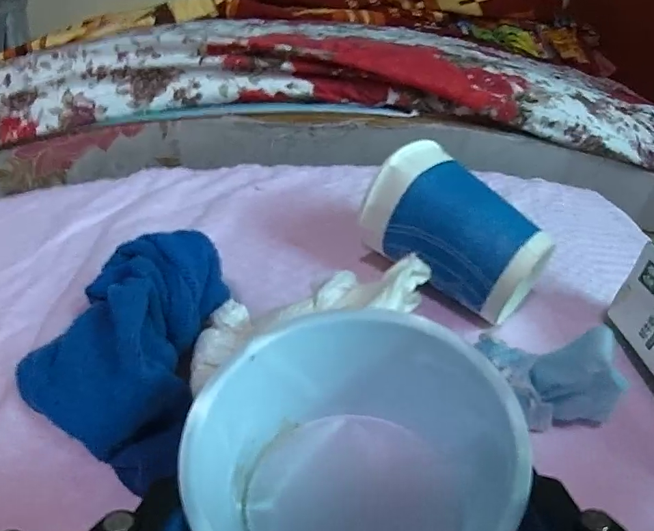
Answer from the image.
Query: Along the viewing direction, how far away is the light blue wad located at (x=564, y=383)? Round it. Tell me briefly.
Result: About 13 centimetres.
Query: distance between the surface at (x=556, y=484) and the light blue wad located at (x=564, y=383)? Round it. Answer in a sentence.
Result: I get 6 centimetres.
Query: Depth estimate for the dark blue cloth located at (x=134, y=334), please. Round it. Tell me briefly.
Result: Somewhere near 12 centimetres.
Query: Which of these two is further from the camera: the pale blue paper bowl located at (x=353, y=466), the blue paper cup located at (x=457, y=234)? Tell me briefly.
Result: The blue paper cup.
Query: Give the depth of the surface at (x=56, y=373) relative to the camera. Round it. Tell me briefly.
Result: Estimated at 12 centimetres.
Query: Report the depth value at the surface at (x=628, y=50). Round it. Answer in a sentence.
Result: It's about 93 centimetres away.
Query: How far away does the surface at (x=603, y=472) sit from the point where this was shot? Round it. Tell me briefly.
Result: About 13 centimetres from the camera.
